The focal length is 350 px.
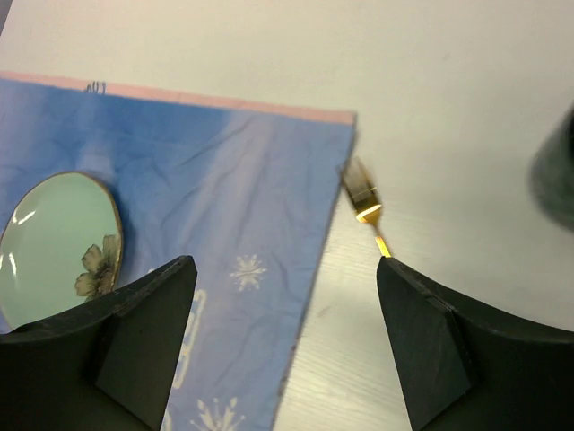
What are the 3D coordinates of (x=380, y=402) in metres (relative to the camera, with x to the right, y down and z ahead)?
(0.076, 0.148, 0.275)

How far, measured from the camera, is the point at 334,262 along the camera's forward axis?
307 mm

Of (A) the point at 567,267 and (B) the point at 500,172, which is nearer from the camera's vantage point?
(A) the point at 567,267

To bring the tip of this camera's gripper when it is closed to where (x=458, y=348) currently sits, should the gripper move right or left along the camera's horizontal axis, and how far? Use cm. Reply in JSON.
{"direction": "right", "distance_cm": 3.8}

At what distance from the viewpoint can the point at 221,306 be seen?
0.33 meters

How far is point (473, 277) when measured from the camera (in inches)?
10.56

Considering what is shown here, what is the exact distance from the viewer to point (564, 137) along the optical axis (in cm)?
19.8

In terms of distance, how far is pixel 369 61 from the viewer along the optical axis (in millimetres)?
329

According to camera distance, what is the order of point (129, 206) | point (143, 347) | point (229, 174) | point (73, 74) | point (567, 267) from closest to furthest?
point (143, 347), point (567, 267), point (229, 174), point (129, 206), point (73, 74)

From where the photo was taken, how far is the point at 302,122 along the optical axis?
34.1cm

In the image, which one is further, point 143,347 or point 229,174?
point 229,174

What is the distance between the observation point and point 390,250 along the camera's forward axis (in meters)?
0.29

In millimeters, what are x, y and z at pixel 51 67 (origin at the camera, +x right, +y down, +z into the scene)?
(-331, -208, 497)

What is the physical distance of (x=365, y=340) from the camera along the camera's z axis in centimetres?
28.7

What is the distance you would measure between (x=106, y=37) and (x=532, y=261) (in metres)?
0.54

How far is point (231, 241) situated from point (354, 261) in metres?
0.12

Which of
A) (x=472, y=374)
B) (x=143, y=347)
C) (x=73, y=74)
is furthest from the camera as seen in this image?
(x=73, y=74)

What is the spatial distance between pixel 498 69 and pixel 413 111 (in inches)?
2.90

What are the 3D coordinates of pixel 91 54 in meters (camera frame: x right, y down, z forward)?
(-0.261, -0.216, 0.472)

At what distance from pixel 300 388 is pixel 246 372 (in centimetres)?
5.1

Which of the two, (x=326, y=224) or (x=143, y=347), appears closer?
(x=143, y=347)

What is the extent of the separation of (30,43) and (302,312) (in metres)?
0.57

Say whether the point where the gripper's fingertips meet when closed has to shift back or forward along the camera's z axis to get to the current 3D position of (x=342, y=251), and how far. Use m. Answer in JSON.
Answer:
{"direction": "forward", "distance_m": 0.158}

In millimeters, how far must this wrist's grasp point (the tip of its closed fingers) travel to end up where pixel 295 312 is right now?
173

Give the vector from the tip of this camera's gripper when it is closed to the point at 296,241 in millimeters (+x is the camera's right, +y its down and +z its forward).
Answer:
(11, 4, 171)

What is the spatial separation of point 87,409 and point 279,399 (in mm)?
259

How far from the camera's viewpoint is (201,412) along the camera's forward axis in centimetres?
32.2
